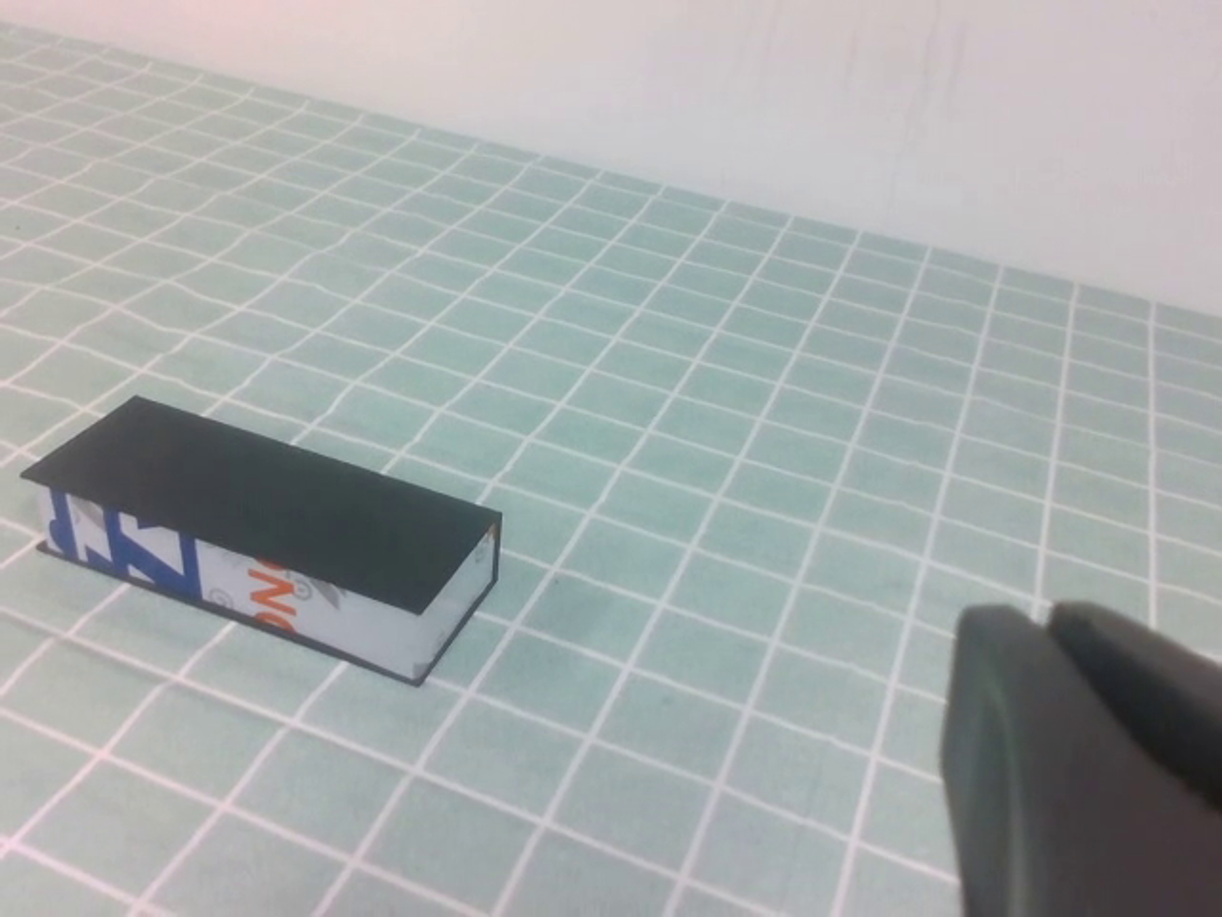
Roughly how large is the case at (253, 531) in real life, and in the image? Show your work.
True span ≈ 18.4 cm
Edge pixels: (40, 460), (479, 606)
Apparent span = √((479 - 40)² + (606 - 460)²) = 463 px
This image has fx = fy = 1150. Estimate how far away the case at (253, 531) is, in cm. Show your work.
Depth = focal length · true span / apparent span = 1150 · 18.4 / 463 = 45.7 cm
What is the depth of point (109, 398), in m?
0.588
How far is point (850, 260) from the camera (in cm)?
81.3
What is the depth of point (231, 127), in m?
0.913
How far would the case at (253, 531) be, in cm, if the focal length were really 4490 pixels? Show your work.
Depth = focal length · true span / apparent span = 4490 · 18.4 / 463 = 178.4 cm
